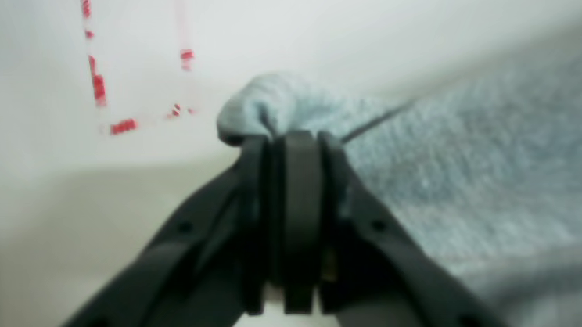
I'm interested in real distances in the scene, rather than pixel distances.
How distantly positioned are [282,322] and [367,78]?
5.91 inches

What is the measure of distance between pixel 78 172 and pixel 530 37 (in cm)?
30.0

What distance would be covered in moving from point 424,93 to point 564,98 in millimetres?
66

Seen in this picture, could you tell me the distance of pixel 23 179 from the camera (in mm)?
329

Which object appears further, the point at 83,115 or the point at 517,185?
the point at 83,115

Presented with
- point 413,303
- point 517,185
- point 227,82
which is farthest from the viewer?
point 227,82

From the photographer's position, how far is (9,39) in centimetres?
35.9

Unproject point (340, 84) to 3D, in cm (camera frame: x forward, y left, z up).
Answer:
(25.2, -2.9, 4.6)

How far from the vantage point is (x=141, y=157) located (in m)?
0.291

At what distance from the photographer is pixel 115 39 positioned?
31.5 centimetres

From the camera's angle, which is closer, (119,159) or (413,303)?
(413,303)

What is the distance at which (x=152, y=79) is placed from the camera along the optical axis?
0.975 feet

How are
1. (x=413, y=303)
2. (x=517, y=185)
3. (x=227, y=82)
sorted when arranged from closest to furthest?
1. (x=413, y=303)
2. (x=517, y=185)
3. (x=227, y=82)

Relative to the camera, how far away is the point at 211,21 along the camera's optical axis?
0.287 m

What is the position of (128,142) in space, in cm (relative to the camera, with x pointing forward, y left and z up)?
(29.6, 11.3, 1.4)

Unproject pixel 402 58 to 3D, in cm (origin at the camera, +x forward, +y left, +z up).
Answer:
(24.3, -6.2, 5.9)

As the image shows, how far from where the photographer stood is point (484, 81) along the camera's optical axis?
208mm

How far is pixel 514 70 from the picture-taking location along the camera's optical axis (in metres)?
0.211

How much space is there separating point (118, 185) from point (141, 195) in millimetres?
21

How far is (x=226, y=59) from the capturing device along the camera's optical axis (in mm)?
280

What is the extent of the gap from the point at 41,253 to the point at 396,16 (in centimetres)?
29.4

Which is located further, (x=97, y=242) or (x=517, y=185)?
(x=97, y=242)

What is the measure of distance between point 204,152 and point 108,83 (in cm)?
9.9
